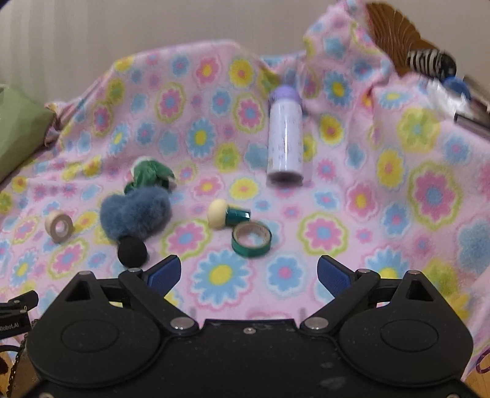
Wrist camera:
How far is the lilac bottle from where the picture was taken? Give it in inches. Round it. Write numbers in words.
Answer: fourteen inches
